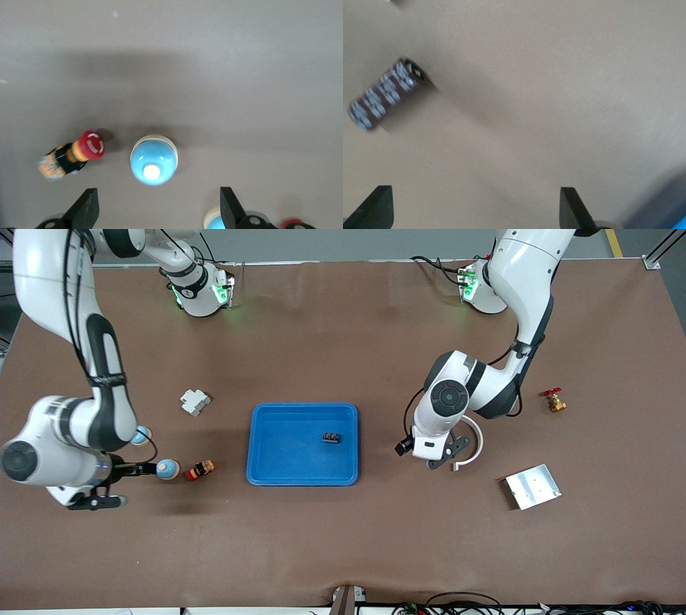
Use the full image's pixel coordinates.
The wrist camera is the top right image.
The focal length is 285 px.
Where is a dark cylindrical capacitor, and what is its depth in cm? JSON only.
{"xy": [388, 94], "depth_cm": 21.7}
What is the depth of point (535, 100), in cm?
24.1
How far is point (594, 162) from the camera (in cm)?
24.9
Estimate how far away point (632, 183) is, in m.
0.251
